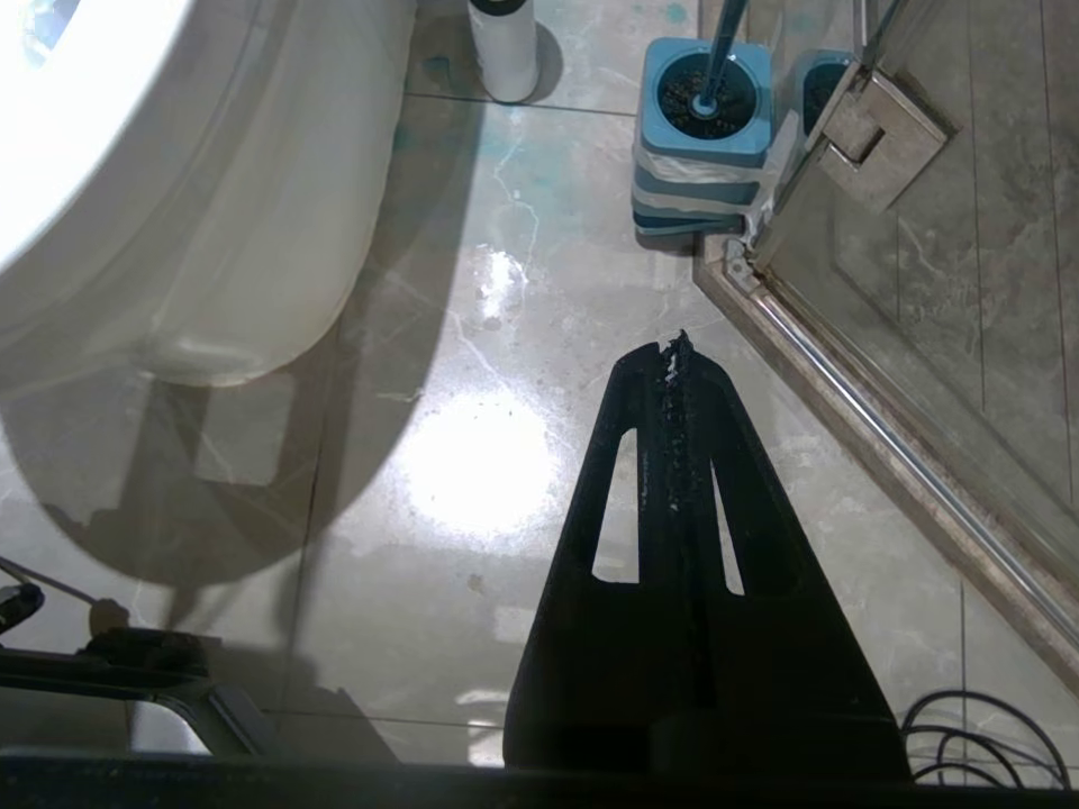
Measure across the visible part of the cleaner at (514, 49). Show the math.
Physical size ≈ 5.7 cm
Edge pixels: (476, 52), (537, 48)
Apparent size = √((537 − 476)² + (52 − 48)²) = 61 px
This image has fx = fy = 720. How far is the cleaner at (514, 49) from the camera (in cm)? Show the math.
Distance = focal length × physical size / apparent size = 720 × 5.7 / 61 = 67.3 cm
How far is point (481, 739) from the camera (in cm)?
58.1
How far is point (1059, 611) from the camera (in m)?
0.55
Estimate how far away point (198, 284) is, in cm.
33.7
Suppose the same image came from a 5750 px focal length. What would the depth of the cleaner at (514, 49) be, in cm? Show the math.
Distance = focal length × physical size / apparent size = 5750 × 5.7 / 61 = 537.3 cm
